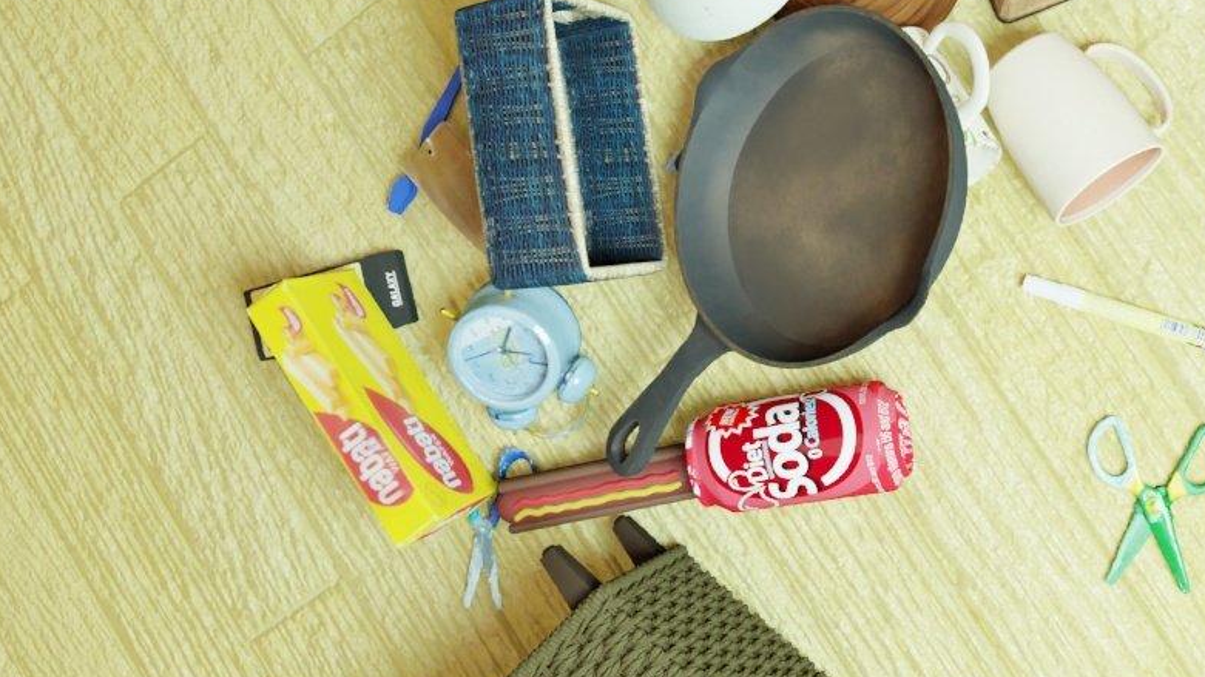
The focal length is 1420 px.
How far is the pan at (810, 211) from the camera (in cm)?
91.4
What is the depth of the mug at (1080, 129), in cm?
90.5
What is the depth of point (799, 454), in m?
0.916
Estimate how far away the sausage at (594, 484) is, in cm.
100.2
